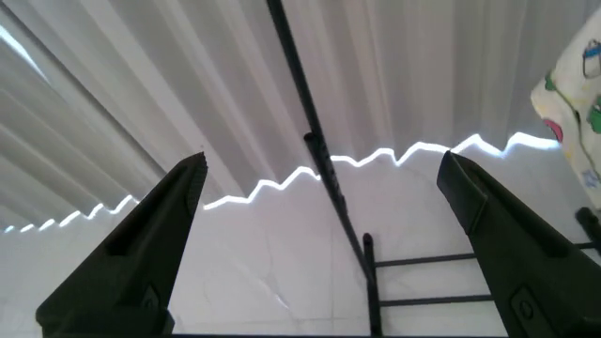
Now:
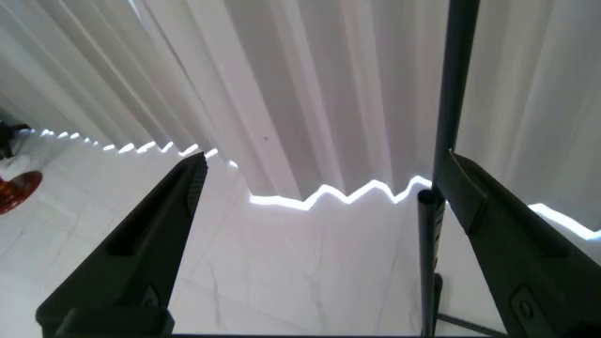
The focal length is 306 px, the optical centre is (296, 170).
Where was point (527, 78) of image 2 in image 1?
[374, 53]
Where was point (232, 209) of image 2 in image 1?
hidden
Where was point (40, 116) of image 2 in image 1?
out of view
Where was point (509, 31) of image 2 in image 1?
[348, 21]
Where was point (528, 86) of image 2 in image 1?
[378, 59]
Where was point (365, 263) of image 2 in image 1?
[309, 240]
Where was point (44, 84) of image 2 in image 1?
out of view
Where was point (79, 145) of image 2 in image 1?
out of view
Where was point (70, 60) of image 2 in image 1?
out of view
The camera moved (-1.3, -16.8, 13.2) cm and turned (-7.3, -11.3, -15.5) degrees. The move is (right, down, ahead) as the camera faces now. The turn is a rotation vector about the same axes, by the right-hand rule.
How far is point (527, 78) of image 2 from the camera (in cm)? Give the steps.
Match in image 1: (374, 53)
Lens distortion: small
Without the rotation = (374, 53) rotated by (7.3, 11.3, 15.5) degrees = (488, 32)
Shift in y = 32 - 78 = -46 px
Pixels from centre = 32 - 170 = -138 px
Depth = (focal length · move down - pixels from centre · move ahead) / shift = (306 · (-16.8) - (-138) · 13.2) / (-46) = (-5140.8 - (-1821.6)) / (-46) = -3319.2 / (-46) = 72.2 cm
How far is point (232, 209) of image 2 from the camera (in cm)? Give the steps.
Match in image 1: hidden, so can't triangulate
Depth by eye ≈ 136.7 cm
